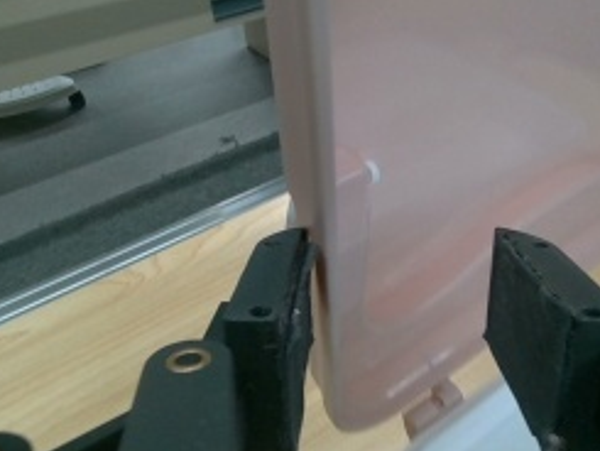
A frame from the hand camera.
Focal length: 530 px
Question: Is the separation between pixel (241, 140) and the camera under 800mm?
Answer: no

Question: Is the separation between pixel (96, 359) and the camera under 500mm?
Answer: yes

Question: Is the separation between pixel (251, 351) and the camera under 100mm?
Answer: yes

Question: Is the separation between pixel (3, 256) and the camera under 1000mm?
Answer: no

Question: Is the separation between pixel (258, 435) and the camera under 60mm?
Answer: no

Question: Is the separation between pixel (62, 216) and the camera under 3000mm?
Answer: yes

